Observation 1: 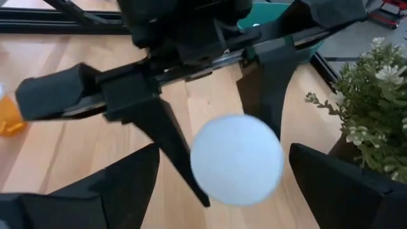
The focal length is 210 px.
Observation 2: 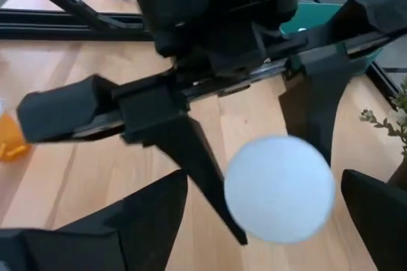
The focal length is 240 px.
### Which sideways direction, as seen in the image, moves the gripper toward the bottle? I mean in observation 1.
left

